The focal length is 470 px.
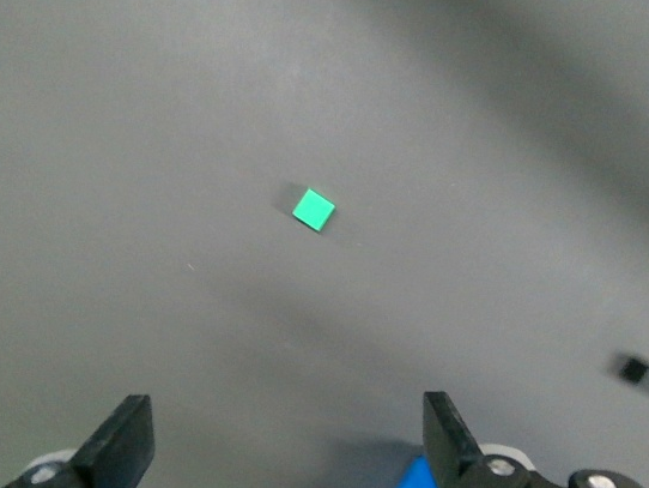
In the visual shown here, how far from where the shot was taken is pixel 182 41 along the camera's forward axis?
0.535 metres

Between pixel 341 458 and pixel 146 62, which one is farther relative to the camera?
pixel 341 458

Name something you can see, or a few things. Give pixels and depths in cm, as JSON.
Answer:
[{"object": "green cube", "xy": [315, 209], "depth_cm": 57.1}, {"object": "black cube", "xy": [640, 372], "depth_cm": 63.2}]

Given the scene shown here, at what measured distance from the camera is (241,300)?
0.594m

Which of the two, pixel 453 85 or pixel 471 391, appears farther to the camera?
pixel 471 391

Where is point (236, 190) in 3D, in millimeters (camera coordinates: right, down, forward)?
(-108, -66, 568)

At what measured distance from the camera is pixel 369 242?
586mm

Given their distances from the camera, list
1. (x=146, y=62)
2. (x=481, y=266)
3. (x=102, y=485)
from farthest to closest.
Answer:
(x=481, y=266)
(x=146, y=62)
(x=102, y=485)

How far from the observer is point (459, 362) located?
0.620 m

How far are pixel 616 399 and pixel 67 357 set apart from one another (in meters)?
0.743

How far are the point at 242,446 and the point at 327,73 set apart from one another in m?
0.499

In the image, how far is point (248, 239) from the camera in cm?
58.0

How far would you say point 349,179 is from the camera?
22.49 inches

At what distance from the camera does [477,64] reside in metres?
0.552

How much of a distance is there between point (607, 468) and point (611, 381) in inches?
5.25

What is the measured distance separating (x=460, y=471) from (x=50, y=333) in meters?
0.618

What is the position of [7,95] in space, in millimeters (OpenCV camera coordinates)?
(-372, -174, 537)

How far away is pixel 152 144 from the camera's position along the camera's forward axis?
1.819 feet
